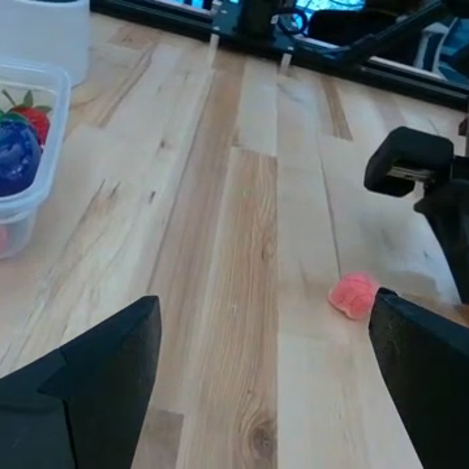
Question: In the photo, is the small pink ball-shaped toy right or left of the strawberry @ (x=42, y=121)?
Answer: right

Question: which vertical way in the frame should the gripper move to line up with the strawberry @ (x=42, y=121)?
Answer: up

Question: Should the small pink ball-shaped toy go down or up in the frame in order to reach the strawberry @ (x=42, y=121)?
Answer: up

